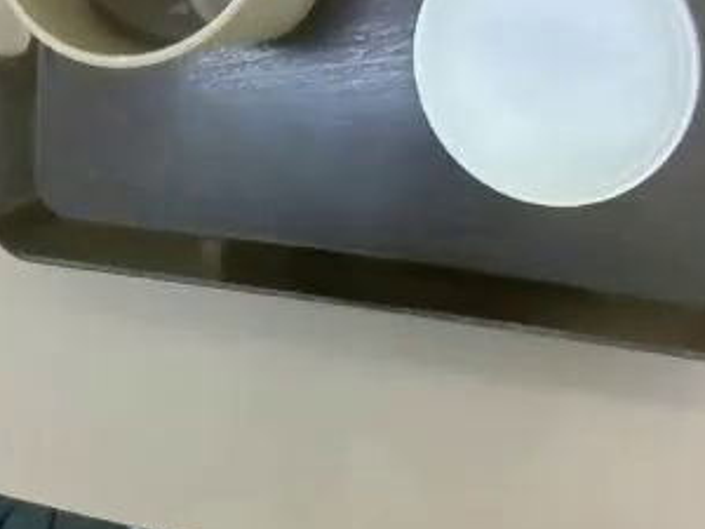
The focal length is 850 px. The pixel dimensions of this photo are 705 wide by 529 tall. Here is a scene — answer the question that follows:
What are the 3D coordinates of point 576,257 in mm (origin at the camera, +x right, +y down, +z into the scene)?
(107, -4, 395)

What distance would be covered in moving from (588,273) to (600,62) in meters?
0.098

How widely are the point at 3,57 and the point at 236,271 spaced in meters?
0.159

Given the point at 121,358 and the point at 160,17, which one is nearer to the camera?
the point at 160,17

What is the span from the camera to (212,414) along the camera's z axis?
1.438ft

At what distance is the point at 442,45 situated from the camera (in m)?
0.348

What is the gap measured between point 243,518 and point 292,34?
0.842 ft

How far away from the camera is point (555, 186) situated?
349 millimetres

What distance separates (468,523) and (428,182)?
18.1cm

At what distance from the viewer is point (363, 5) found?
1.245 feet

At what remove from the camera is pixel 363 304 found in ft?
1.277

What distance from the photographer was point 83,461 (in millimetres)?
455

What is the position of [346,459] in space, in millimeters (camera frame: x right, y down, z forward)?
(-2, 101, 436)

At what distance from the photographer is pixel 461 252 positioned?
1.319 feet

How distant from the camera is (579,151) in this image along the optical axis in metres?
0.372

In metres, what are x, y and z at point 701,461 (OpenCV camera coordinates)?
(0.186, 0.098, 0.415)

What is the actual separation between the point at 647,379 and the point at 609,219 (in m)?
0.084

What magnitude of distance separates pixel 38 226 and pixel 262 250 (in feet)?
0.381

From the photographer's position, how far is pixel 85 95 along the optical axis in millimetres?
403

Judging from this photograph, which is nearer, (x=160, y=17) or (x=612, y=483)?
(x=160, y=17)
